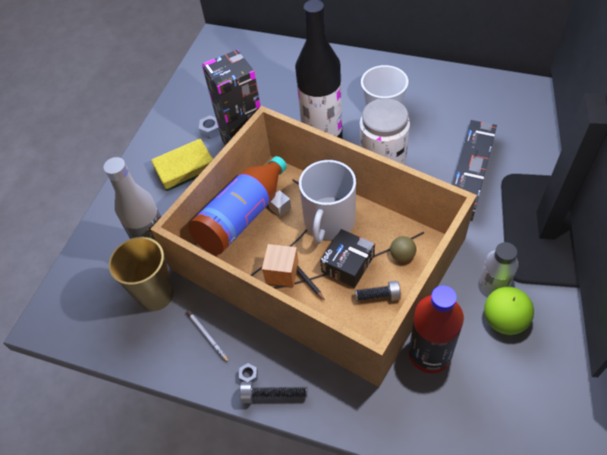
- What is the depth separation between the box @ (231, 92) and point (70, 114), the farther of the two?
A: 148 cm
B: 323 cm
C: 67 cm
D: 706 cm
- A: 148 cm
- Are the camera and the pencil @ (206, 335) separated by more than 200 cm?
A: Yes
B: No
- B: No
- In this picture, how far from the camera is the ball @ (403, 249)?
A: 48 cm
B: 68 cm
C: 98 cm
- C: 98 cm
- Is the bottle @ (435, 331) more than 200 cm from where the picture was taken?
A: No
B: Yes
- A: No
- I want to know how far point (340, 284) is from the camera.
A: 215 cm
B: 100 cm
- B: 100 cm
